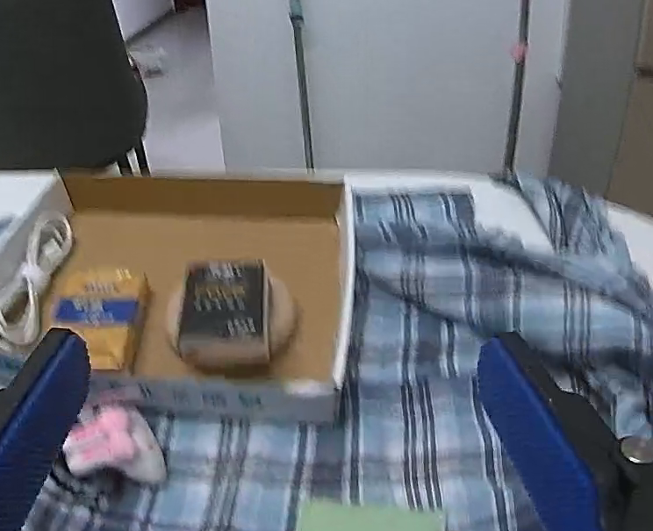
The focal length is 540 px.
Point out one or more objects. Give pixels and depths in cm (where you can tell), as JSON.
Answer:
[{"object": "white cable", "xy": [32, 283]}, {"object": "black tissue pack", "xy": [226, 309], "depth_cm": 29.6}, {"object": "yellow-blue pack", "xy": [102, 313], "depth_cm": 31.9}, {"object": "dark chair", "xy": [45, 59], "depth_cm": 94.4}, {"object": "shallow cardboard box", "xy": [343, 287]}, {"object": "blue plaid cloth", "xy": [440, 304], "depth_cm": 34.0}]

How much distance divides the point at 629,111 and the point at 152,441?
36.96 inches

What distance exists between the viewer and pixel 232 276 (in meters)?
0.317

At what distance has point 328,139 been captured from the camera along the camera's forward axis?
1.499 m

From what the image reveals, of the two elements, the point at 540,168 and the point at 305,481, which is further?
the point at 540,168

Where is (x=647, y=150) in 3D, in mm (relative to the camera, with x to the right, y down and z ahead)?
(611, -193, 874)

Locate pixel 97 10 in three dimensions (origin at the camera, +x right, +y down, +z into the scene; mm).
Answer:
(-465, -511, 941)

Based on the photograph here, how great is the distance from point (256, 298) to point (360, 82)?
3.909 ft

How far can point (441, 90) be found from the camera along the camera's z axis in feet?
4.453

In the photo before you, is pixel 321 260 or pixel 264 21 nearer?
pixel 321 260

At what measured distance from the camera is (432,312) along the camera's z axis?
13.79 inches

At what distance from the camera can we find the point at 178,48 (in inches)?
123.71

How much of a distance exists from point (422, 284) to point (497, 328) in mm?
59

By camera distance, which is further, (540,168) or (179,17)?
(179,17)

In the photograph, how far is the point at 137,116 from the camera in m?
1.228

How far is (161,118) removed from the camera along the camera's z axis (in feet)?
7.806

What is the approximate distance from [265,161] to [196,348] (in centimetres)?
134.6

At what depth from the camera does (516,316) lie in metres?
0.306
